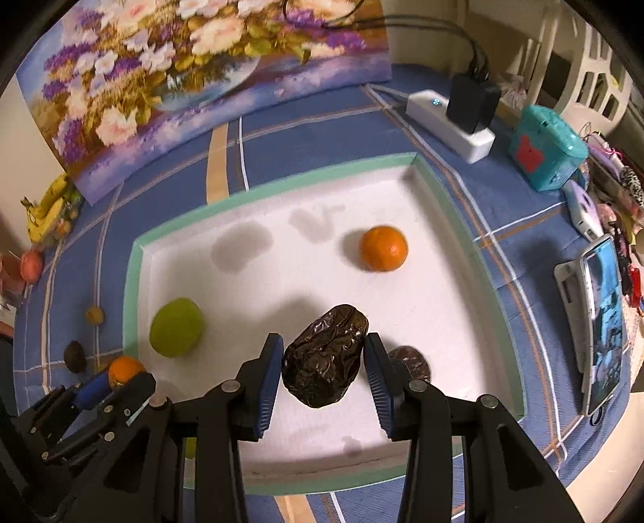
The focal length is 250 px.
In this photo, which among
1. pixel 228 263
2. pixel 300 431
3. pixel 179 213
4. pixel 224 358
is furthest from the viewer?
pixel 179 213

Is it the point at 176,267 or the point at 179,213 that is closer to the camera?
the point at 176,267

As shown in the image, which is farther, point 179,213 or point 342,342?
point 179,213

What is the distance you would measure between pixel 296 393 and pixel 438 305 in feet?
0.393

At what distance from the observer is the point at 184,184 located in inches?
9.88

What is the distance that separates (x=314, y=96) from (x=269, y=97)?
0.067 meters

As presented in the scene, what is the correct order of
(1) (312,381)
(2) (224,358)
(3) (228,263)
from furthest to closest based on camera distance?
1. (3) (228,263)
2. (2) (224,358)
3. (1) (312,381)

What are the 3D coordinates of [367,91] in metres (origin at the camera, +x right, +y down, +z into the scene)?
(0.069, -0.275, 0.287)

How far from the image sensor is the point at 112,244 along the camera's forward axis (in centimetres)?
24.3

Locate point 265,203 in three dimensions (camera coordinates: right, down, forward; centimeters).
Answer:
(-4.9, -6.4, 20.9)

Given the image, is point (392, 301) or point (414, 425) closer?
point (414, 425)

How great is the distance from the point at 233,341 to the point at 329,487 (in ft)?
0.415

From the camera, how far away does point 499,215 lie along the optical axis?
0.612 ft

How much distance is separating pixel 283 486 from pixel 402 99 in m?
0.444

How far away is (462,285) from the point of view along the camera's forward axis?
0.168 m

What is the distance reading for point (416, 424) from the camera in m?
0.060

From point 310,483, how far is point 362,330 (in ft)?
0.369

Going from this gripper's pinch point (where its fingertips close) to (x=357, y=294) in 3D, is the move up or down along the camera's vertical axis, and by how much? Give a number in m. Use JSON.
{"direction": "up", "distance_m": 0.023}

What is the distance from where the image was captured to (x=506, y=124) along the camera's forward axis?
24.0cm

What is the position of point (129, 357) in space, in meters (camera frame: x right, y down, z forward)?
(-0.143, 0.061, 0.136)

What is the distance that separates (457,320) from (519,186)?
0.182 m

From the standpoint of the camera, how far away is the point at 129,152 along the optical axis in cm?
27.0

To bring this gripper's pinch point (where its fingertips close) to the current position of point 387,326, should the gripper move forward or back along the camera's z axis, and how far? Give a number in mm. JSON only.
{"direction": "forward", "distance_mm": 38}

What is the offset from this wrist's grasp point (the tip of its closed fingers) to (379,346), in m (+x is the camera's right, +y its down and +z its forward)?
(0.024, -0.007, -0.030)

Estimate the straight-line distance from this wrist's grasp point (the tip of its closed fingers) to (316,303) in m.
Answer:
0.053

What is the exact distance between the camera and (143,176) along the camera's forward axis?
287 millimetres

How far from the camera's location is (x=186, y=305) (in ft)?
0.537
